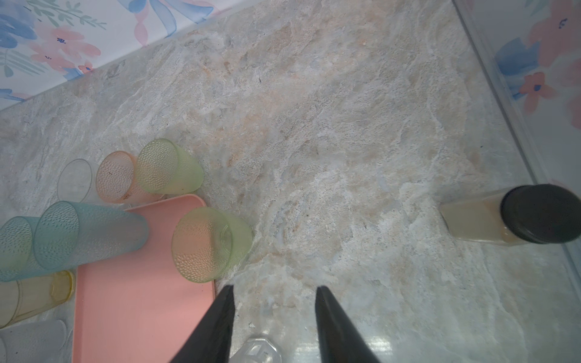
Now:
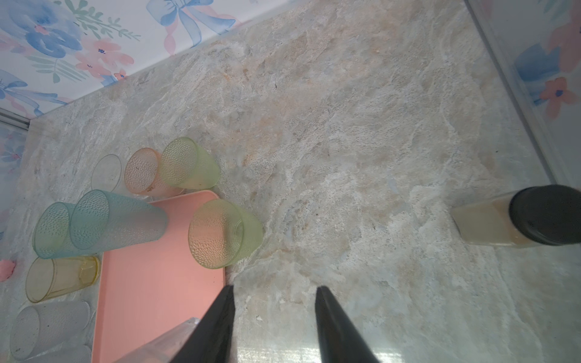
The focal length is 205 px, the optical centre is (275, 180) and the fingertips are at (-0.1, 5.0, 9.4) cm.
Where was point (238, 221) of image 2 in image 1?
[225, 226]
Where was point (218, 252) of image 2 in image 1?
[206, 261]
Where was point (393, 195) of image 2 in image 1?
[383, 193]
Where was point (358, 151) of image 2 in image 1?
[347, 148]
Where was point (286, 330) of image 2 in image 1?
[280, 336]
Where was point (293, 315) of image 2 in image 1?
[287, 320]
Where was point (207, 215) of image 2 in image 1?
[191, 223]
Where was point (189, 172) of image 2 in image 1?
[170, 176]
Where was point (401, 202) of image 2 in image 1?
[391, 199]
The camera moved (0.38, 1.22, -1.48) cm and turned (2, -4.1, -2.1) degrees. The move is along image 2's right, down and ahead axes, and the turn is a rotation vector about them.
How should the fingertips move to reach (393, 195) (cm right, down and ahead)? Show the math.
Same point in image 1: (383, 193)
Lens distortion: small
Without the rotation = (383, 193) rotated by (-2, 4.1, 2.1) degrees = (402, 205)
Shift in y = 205 − 195 = 10 px
Pixels from centre = 205 − 180 = 25 px
Depth = (focal length × move down − pixels from centre × move ahead) / shift = (205 × 1.22 − 25 × (-1.48)) / 10 = (250.1 − (-37)) / 10 = 287.1 / 10 = 28.7 cm
Right of the camera ≈ 16.6 cm
Down from the camera ≈ 1.9 cm
From the fingertips = (right, down, depth) − fingertips = (16.6, 1.9, 28.7) − (-0.1, 5.0, 9.4) = (16.7, -3.1, 19.3) cm
Between the fingers? no
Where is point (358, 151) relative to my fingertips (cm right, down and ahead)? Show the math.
Same point in image 1: (347, 148)
Lens distortion: small
Without the rotation = (347, 148) rotated by (-2, 4.1, 2.1) degrees = (365, 157)
Shift in x = 365 − 358 = 7 px, too small to triangulate
Depth ≈ 31.1 cm
Right of the camera ≈ 12.6 cm
Down from the camera ≈ -4.2 cm
From the fingertips = (right, down, depth) − fingertips = (12.6, -4.2, 31.1) − (-0.1, 5.0, 9.4) = (12.7, -9.2, 21.7) cm
Between the fingers? no
